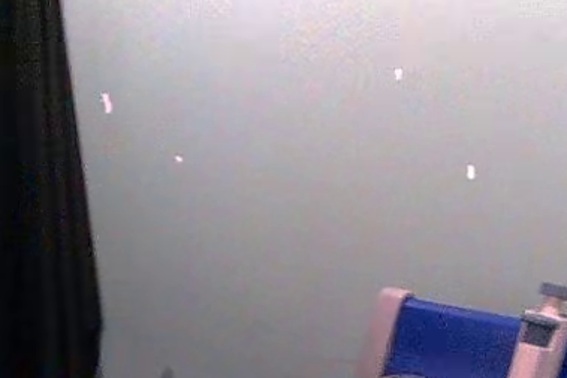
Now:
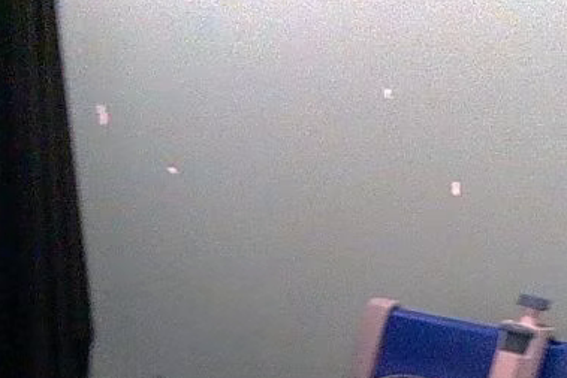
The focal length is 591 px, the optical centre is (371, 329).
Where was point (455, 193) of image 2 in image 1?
[471, 177]
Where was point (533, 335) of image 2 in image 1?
[556, 326]
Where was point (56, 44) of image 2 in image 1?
[59, 32]
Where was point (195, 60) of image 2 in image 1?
[200, 45]
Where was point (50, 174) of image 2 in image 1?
[55, 165]
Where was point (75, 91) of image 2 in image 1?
[80, 80]
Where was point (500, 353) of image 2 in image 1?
[521, 345]
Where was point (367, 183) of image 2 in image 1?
[378, 168]
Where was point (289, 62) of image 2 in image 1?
[296, 44]
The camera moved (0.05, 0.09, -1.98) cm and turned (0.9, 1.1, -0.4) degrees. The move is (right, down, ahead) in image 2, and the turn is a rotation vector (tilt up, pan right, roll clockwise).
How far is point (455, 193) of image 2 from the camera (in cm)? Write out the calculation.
In image 1: (471, 177)
Lens distortion: small
With the camera's turn undone = (471, 177) rotated by (-0.9, -1.1, 0.4) degrees = (460, 188)
Shift in x = 460 - 455 = 5 px, too small to triangulate
Depth by eye: about 51.1 cm
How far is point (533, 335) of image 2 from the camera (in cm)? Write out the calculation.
In image 1: (556, 326)
Lens distortion: small
With the camera's turn undone = (556, 326) rotated by (-0.9, -1.1, 0.4) degrees = (544, 337)
Shift in x = 544 - 533 = 11 px
Pixels from centre = 544 - 371 = 173 px
Depth = (focal length * move right - pixels from centre * move ahead) / shift = (591 * 0.05 - 173 * (-1.98)) / 11 = (29.55 - (-342.54)) / 11 = 372.09 / 11 = 33.8 cm
